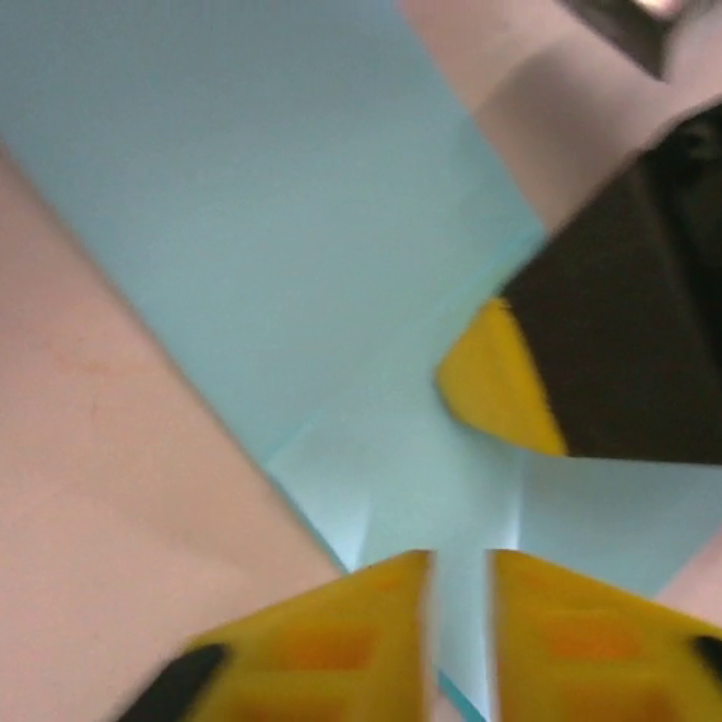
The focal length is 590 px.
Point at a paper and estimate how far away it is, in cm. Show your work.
Pixel: (271, 169)
Edge pixels: (199, 388), (494, 155)
Span in the image = sqrt((494 - 199)**2 + (388 - 155)**2) = 376 px
Real span ~ 9.7 cm
Depth = focal length * real span / span in the image = 590 * 9.7 / 376 = 15.2 cm
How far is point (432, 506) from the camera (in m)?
0.148
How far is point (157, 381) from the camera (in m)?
0.126
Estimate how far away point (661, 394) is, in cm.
10.7
